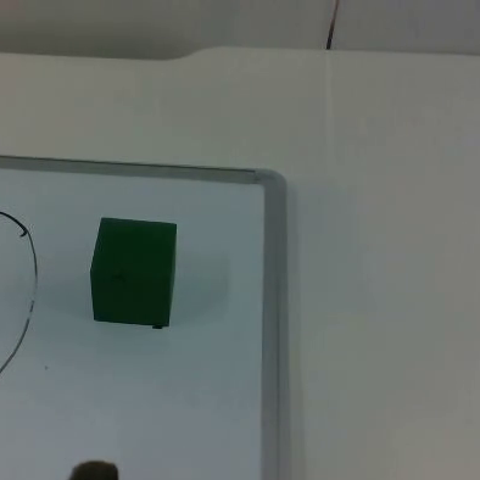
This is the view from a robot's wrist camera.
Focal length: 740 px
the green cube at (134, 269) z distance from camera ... 44.9 centimetres
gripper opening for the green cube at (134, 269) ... 5.0 centimetres
